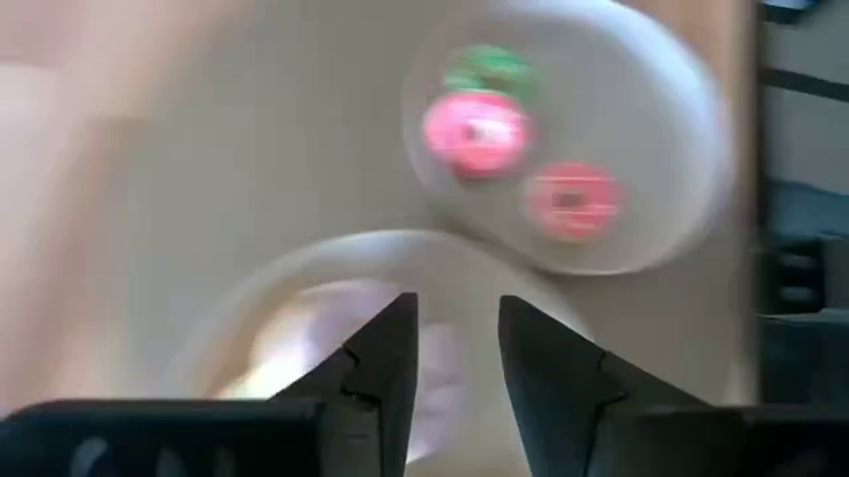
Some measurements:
Am I supposed to move up or down in my camera frame to point at the pink mini donut at (475, 119)? up
Fingertips: closer than 10 inches to the red mini donut at (573, 191)? Return a boolean. true
Does the end effector need a leftward or rightward shift to align with the pink mini donut at (475, 119)? right
